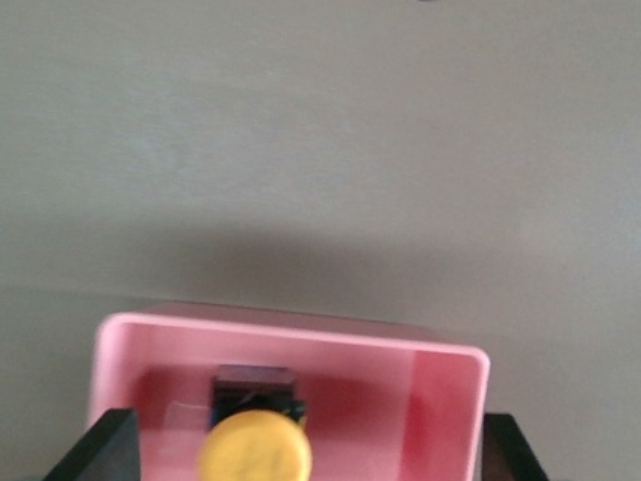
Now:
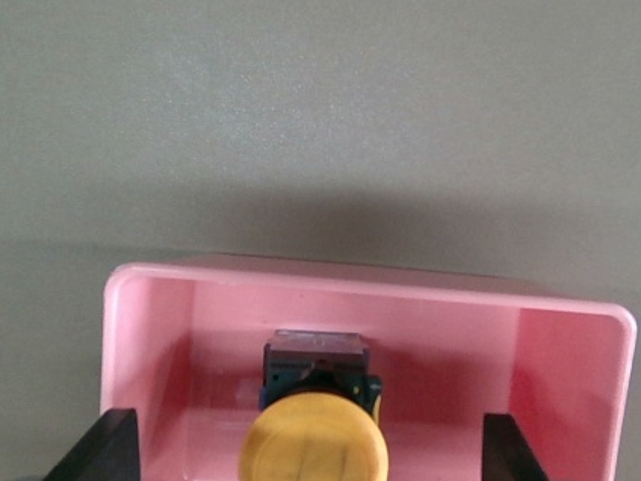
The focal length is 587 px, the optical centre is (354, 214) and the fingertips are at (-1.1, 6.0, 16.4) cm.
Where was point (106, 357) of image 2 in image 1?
[95, 385]
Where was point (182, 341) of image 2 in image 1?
[144, 373]
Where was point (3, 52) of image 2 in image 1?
[2, 131]
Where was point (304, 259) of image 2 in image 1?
[246, 307]
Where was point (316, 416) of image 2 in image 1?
[257, 428]
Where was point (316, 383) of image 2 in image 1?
[256, 404]
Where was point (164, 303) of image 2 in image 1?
[135, 343]
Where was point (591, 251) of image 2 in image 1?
[471, 304]
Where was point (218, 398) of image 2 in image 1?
[170, 420]
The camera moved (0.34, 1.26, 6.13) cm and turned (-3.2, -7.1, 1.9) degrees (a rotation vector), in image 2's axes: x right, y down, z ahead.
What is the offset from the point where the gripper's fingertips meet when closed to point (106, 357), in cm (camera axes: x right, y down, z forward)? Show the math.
In image 1: (95, 385)
Lens distortion: small
With the camera's turn undone = (95, 385) rotated by (3.2, 7.1, -1.9) degrees = (186, 350)
Shift in x = 186 - 106 = 80 px
Pixels from centre = 186 - 354 = -168 px
Depth = (focal length * move right - pixels from centre * move ahead) / shift = (587 * 0.34 - (-168) * 6.13) / 80 = (199.58 - (-1029.84)) / 80 = 1229.42 / 80 = 15.4 cm
Right of the camera = (x - centre x) * depth / focal length = (106 - 354) * 15.4 / 587 = -6.5 cm
Down from the camera = (y - centre y) * depth / focal length = (357 - 214) * 15.4 / 587 = 3.8 cm
Offset = (right, down, depth) - fingertips = (-6.5, 3.8, 15.4) - (-1.1, 6.0, 16.4) = (-5.4, -2.2, -1.0) cm
Would closing now pinch that exact spot? no
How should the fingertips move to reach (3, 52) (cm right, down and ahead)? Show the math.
In image 1: (2, 131)
Lens distortion: small
With the camera's turn undone = (2, 131) rotated by (3.2, 7.1, -1.9) degrees = (89, 114)
Shift in x = 89 - 3 = 86 px
Pixels from centre = 89 - 354 = -265 px
Depth = (focal length * move right - pixels from centre * move ahead) / shift = (587 * 0.34 - (-265) * 6.13) / 86 = (199.58 - (-1624.45)) / 86 = 1824.03 / 86 = 21.2 cm
Right of the camera = (x - centre x) * depth / focal length = (3 - 354) * 21.2 / 587 = -12.7 cm
Down from the camera = (y - centre y) * depth / focal length = (52 - 214) * 21.2 / 587 = -5.9 cm
Offset = (right, down, depth) - fingertips = (-12.7, -5.9, 21.2) - (-1.1, 6.0, 16.4) = (-11.6, -11.9, 4.8) cm
Would closing now pinch that exact spot? no
